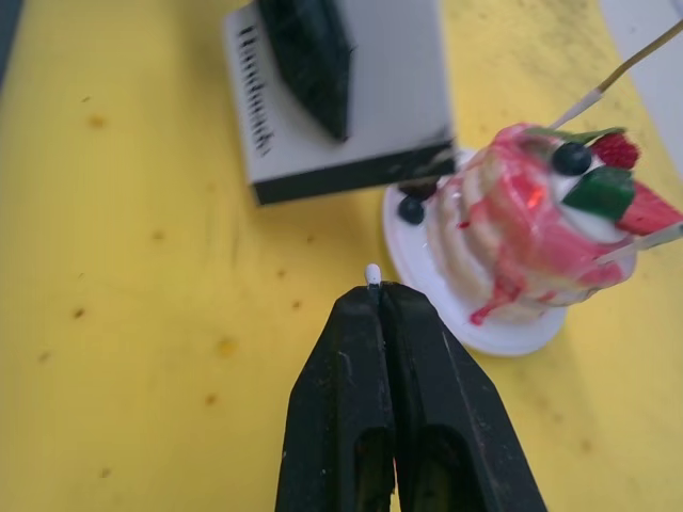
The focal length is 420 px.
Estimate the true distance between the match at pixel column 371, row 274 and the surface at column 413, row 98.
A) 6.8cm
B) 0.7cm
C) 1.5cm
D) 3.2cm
A
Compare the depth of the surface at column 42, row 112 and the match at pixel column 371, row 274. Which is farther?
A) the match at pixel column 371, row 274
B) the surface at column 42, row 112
B
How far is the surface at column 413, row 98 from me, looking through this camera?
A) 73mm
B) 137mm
B
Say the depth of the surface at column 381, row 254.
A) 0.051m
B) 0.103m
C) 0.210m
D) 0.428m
C
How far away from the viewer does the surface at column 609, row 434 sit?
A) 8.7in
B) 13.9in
A
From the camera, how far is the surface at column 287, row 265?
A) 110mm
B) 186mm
B
